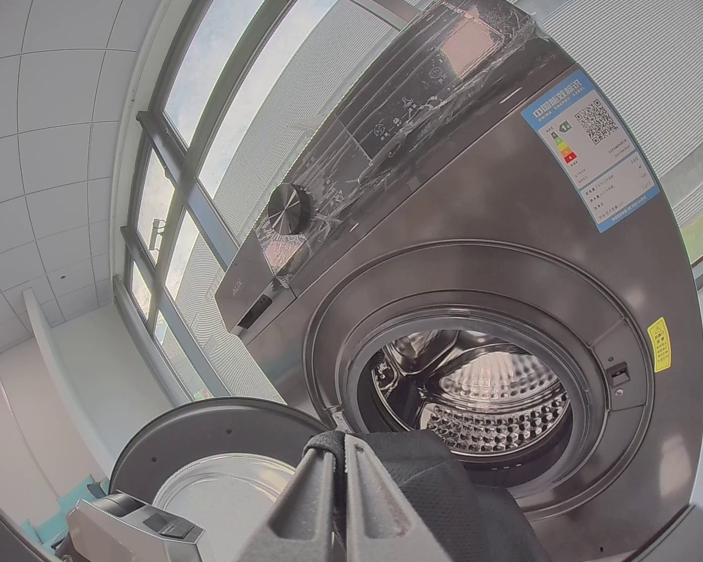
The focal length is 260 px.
Query: Find the distance between point column 501, row 398 and the camera. A rough figure will do. Write numbers in words.
Result: fifty-two centimetres
Query: Would you say point column 445, row 390 lies more than 40 centimetres from where the camera is? Return a boolean.
Result: true
Query: how much farther is point column 155, row 389 compared to point column 558, row 265
A rough figure will do. Write numbers in words.
Result: two hundred sixty-three centimetres
